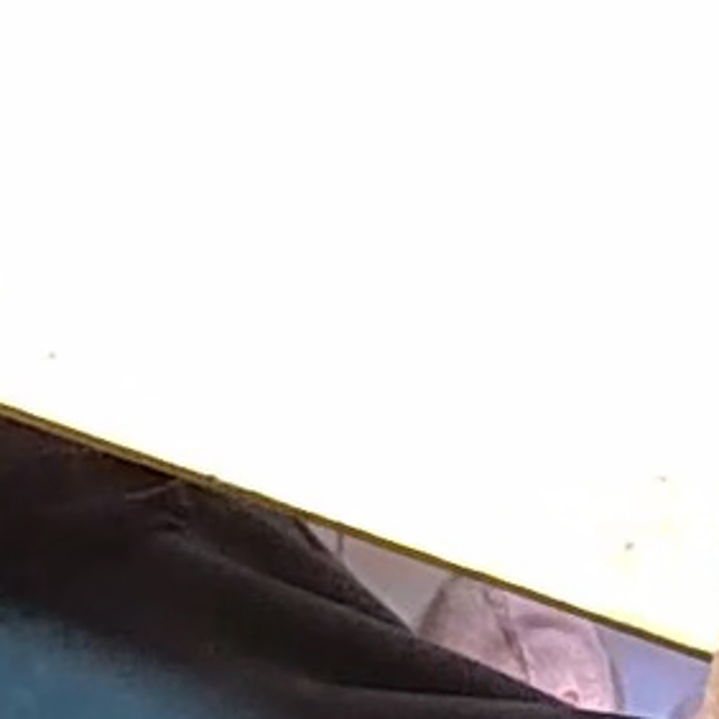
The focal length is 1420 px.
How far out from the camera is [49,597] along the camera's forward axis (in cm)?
42.6

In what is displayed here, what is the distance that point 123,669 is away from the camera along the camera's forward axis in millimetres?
421

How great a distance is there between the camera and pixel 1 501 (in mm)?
424

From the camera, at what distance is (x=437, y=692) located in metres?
0.437

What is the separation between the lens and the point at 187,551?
1.442 feet

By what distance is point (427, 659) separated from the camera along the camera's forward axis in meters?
0.437

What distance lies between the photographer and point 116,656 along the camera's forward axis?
1.393 feet

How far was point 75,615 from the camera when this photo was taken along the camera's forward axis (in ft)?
1.400
